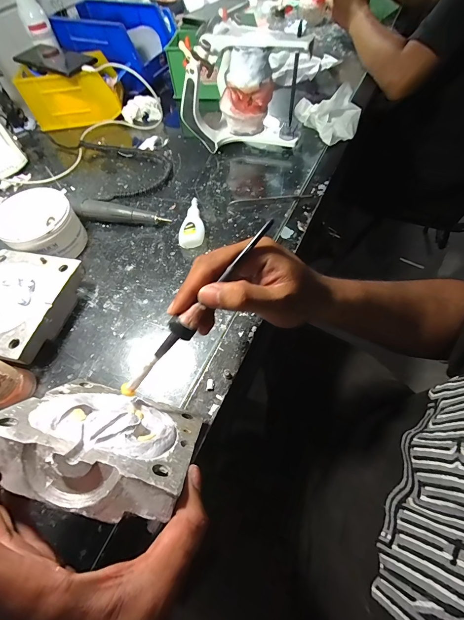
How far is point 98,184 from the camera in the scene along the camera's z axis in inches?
18.85

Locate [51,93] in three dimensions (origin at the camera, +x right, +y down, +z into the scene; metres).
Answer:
(-0.336, -0.403, 0.528)

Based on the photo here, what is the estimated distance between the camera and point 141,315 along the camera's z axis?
34.0 centimetres

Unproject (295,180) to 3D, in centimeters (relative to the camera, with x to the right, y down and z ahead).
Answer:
(10.3, -20.8, 45.8)

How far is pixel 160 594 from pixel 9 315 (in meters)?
0.29

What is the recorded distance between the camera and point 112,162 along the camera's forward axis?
51.4 cm

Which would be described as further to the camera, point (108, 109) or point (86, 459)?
point (108, 109)

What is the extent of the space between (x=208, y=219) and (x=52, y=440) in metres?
0.34

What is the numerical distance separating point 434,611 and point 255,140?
1.891 ft

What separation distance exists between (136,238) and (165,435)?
29.9cm

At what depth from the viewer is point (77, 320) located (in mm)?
340

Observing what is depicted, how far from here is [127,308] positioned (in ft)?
1.13

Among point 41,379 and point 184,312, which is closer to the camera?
point 184,312

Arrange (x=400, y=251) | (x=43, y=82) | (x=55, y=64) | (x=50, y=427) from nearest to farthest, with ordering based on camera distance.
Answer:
(x=50, y=427) < (x=43, y=82) < (x=55, y=64) < (x=400, y=251)

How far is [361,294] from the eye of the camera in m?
0.27

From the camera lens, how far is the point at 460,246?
1256mm

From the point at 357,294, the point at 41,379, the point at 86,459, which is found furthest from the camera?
the point at 41,379

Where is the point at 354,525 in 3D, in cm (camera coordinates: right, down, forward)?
(10.9, 19.3, 25.4)

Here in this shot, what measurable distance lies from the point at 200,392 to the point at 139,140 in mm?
572

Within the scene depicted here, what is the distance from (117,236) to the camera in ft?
1.36

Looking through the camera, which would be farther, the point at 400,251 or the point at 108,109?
the point at 400,251

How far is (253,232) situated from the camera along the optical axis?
15.84 inches

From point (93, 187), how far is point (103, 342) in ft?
0.98
